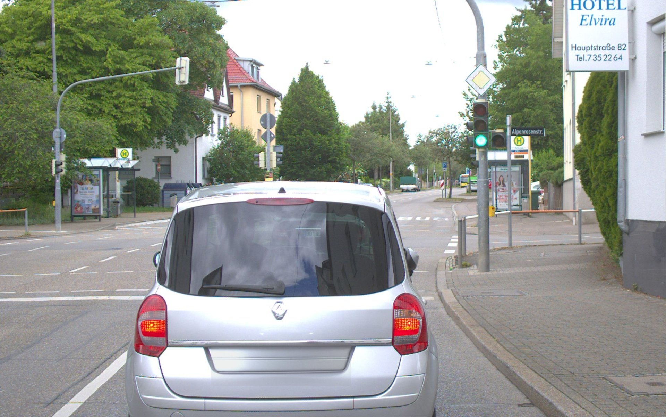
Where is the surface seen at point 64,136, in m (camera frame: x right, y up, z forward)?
(-10.94, 2.77, 48.88)

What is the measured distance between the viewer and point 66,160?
150 ft

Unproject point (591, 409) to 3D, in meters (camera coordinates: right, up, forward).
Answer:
(1.72, -1.34, 7.83)

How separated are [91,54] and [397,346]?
5832 centimetres

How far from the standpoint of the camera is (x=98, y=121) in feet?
168

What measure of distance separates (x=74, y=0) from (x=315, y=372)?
60377 mm

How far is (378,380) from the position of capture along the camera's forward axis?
5.84 meters

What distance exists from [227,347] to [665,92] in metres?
10.7

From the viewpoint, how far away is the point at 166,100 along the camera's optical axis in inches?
2489

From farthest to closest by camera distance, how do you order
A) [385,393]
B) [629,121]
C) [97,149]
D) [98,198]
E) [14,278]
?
[97,149] → [98,198] → [14,278] → [629,121] → [385,393]

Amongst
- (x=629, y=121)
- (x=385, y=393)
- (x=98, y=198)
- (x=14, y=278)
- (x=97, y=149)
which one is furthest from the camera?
(x=97, y=149)

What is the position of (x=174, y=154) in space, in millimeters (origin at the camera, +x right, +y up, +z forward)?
(-10346, 3285, 78550)

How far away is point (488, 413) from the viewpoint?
8264 millimetres

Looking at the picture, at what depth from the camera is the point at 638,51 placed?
15.6 meters

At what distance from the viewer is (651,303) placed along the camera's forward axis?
14485 mm

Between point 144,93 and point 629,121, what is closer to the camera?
point 629,121

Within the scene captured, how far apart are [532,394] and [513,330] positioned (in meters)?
3.40

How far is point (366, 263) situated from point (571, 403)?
2588 mm

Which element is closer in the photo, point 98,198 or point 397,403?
point 397,403

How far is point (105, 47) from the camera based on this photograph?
61.6 m

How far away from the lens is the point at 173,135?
78460 millimetres

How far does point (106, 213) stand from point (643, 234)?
39.8m

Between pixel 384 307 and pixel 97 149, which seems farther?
pixel 97 149
